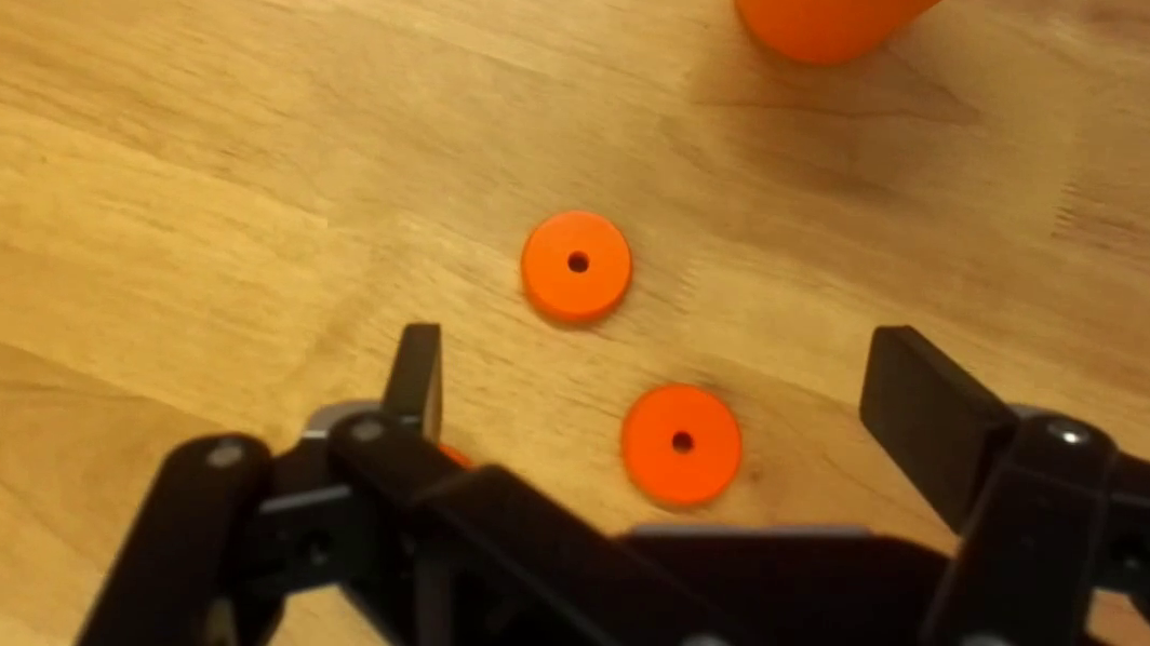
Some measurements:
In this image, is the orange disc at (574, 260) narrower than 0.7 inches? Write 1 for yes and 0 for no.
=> 0
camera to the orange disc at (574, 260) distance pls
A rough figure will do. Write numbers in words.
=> ten inches
